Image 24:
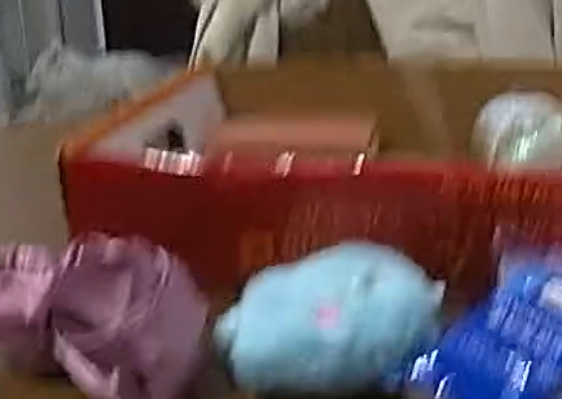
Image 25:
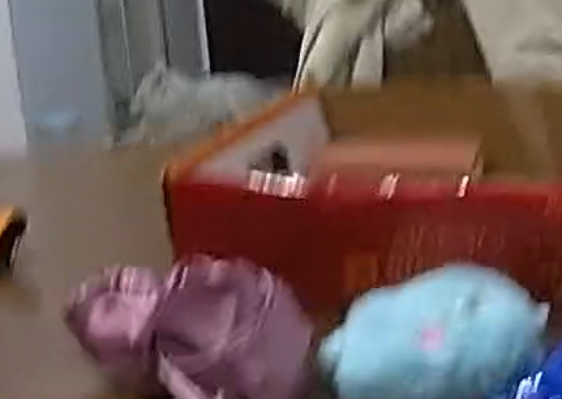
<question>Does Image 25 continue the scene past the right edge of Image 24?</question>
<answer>no</answer>
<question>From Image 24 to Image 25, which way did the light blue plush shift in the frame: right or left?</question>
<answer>right</answer>
